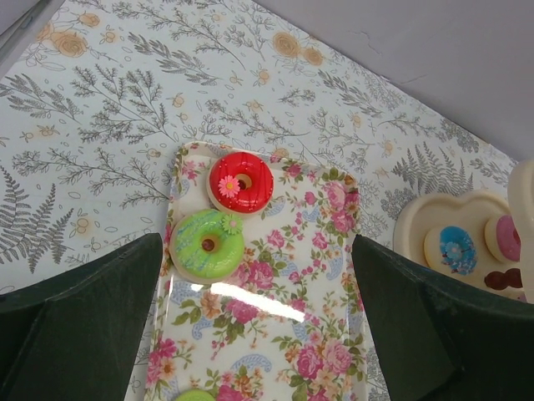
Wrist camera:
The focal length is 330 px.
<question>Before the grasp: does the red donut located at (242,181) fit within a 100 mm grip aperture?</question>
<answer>yes</answer>
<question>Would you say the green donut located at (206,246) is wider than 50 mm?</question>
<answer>yes</answer>
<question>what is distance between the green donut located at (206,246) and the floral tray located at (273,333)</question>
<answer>about 111 mm</answer>
